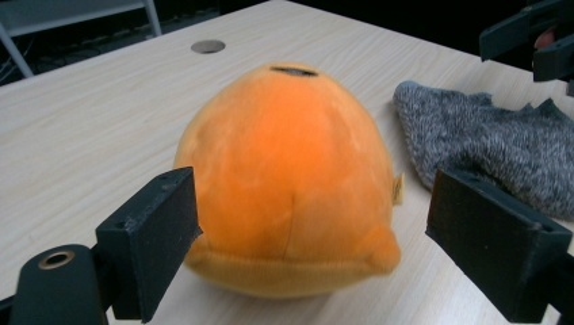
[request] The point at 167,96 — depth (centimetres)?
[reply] ~33.2 cm
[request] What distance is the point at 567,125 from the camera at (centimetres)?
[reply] ~23.5 cm
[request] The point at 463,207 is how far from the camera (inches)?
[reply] ~3.3 in
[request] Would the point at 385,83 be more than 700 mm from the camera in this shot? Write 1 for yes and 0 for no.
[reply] 0
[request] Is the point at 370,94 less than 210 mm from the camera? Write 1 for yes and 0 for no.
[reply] 0
